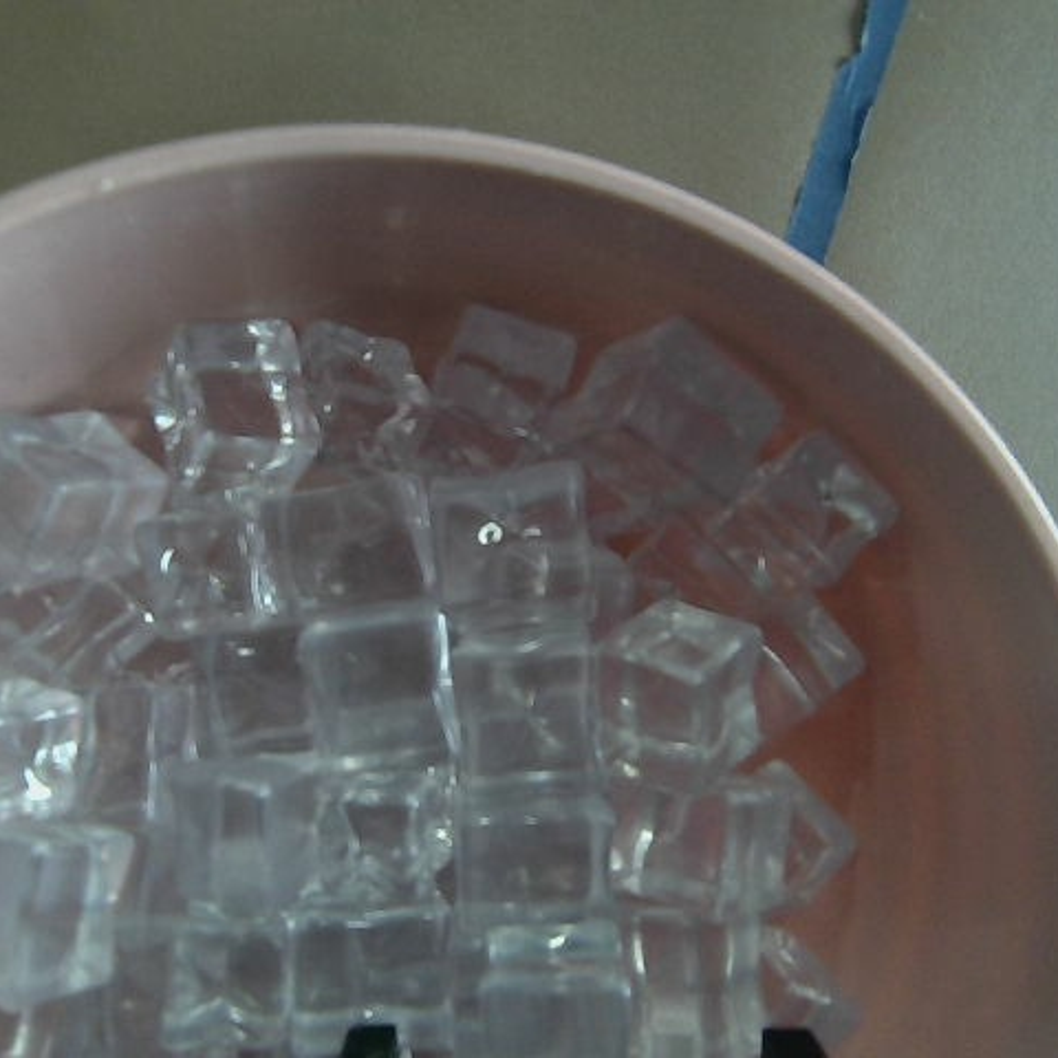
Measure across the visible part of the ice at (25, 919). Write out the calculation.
Physical size ≈ 2.8 cm
Edges: (11, 1011), (41, 823)
Apparent size = √((41 - 11)² + (1011 - 823)²) = 190 px
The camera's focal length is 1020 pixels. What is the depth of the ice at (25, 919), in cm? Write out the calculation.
Distance from the camera = focal length × physical size / apparent size = 1020 × 2.8 / 190 = 15.0 cm
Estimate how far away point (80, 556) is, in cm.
15.6
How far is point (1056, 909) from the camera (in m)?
0.146
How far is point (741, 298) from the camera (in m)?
0.134
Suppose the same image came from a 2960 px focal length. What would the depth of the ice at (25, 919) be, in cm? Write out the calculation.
Distance from the camera = focal length × physical size / apparent size = 2960 × 2.8 / 190 = 43.6 cm
